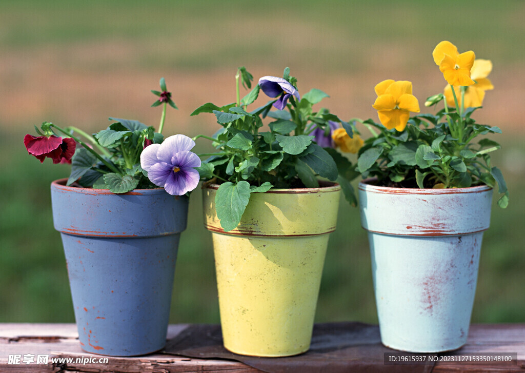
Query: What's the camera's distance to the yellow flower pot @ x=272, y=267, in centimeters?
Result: roughly 64.0 cm
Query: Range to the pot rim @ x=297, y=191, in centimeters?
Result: roughly 62.8 cm
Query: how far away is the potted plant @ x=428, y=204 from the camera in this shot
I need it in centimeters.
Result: roughly 63.8 cm
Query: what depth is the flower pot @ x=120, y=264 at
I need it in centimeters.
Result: roughly 64.1 cm
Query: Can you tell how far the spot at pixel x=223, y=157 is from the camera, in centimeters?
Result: roughly 67.8 cm
